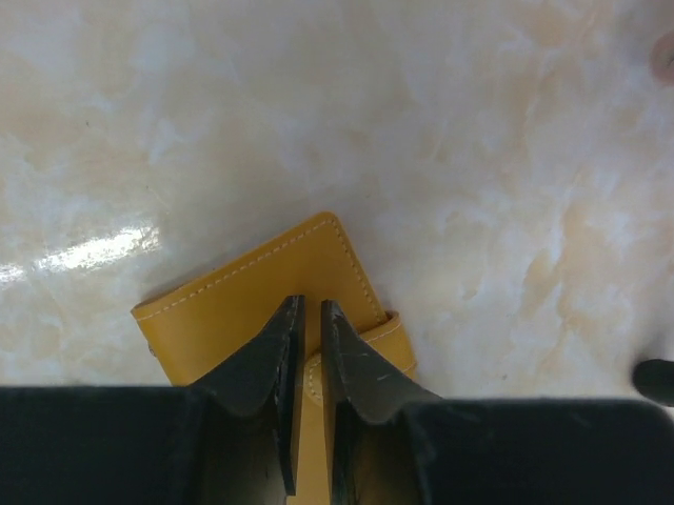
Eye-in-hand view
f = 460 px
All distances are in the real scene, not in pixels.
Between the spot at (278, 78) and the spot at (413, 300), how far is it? 96 mm
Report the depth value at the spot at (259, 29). 147 mm
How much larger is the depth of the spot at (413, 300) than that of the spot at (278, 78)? 28 mm
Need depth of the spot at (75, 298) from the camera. 147 mm
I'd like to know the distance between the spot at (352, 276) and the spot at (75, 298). 94 mm
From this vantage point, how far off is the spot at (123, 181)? 144 mm
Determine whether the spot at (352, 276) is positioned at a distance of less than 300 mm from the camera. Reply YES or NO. YES
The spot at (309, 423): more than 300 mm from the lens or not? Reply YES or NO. NO
